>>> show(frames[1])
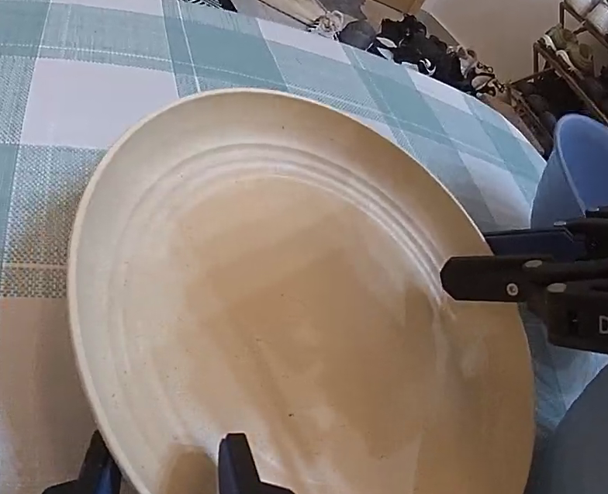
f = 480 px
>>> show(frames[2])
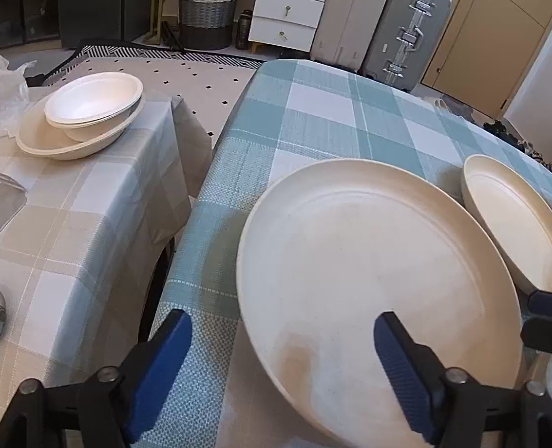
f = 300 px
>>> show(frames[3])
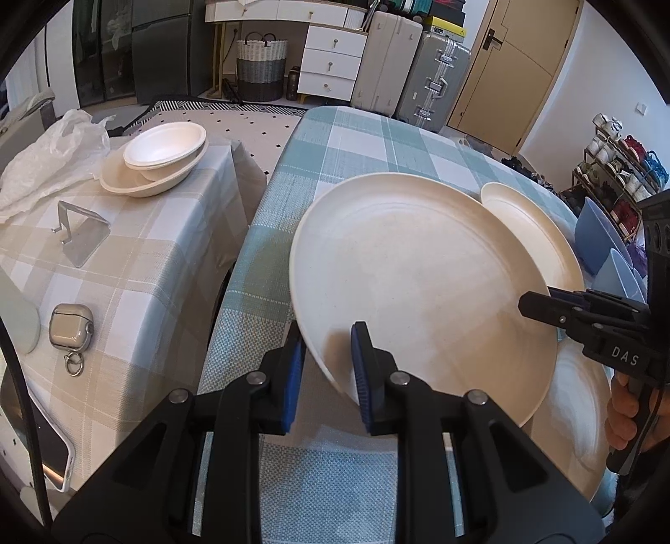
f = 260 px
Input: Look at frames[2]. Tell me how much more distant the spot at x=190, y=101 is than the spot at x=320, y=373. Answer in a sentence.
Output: The camera's distance to the spot at x=190, y=101 is greater than its distance to the spot at x=320, y=373 by 1.144 meters.
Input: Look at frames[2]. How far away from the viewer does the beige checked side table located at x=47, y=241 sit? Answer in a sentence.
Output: Along the camera's viewing axis, the beige checked side table located at x=47, y=241 is 0.283 meters out.
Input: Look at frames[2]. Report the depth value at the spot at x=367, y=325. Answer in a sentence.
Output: From the lens, the spot at x=367, y=325 is about 0.194 meters away.
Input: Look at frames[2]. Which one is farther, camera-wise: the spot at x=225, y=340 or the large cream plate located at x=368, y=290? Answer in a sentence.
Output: Of the spot at x=225, y=340 and the large cream plate located at x=368, y=290, the one sitting further away is the large cream plate located at x=368, y=290.
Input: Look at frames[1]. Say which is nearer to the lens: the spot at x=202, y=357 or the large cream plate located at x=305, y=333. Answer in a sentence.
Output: Between the spot at x=202, y=357 and the large cream plate located at x=305, y=333, the one that comes first in depth is the spot at x=202, y=357.
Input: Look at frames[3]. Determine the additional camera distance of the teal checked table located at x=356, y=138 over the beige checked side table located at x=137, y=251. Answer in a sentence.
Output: Behind the beige checked side table located at x=137, y=251, at a greater camera distance, sits the teal checked table located at x=356, y=138, by 0.088 meters.
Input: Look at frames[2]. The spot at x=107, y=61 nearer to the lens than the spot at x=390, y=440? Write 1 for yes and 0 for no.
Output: 0
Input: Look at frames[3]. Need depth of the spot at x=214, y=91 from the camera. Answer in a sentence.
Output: The z-distance from the camera to the spot at x=214, y=91 is 1.785 meters.
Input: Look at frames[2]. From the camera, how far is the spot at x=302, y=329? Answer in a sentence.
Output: The camera is separated from the spot at x=302, y=329 by 0.185 meters.
